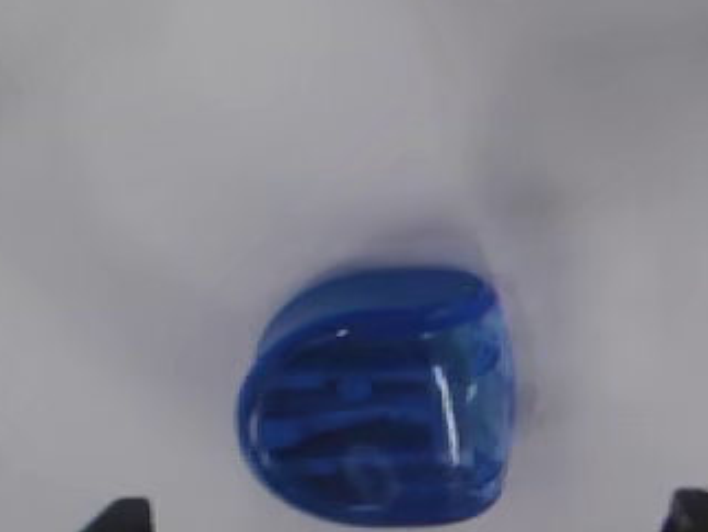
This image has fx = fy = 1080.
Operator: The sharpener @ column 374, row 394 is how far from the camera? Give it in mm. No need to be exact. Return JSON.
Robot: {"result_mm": 156}
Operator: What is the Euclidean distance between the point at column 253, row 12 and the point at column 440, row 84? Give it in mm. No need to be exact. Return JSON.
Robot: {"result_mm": 28}
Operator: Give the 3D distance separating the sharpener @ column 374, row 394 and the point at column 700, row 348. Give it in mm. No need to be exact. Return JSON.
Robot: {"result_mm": 53}
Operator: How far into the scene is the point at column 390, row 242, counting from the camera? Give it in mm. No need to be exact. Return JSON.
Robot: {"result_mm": 165}
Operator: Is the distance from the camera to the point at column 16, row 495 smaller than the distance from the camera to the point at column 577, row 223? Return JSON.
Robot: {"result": false}
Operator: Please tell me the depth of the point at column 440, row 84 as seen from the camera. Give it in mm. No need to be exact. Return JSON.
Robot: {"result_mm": 156}
